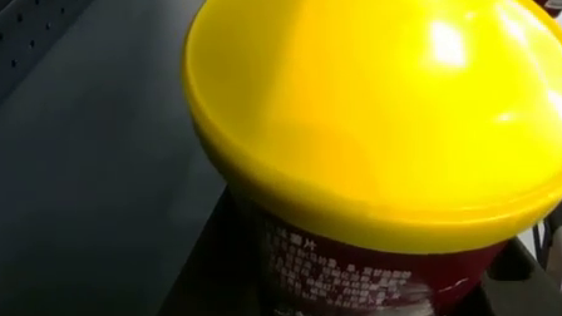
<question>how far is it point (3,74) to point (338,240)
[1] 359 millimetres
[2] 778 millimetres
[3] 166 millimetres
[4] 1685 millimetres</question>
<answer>1</answer>
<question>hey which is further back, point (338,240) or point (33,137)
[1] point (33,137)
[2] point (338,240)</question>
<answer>1</answer>
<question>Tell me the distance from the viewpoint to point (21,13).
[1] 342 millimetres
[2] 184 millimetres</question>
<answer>1</answer>
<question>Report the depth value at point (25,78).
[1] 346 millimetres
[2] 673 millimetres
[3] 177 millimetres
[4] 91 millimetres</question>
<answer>1</answer>
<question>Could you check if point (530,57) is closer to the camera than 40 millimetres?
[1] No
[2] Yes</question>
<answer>1</answer>
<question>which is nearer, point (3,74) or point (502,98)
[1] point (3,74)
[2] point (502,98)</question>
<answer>2</answer>
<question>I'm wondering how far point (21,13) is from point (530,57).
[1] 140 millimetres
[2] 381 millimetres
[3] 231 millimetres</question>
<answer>2</answer>
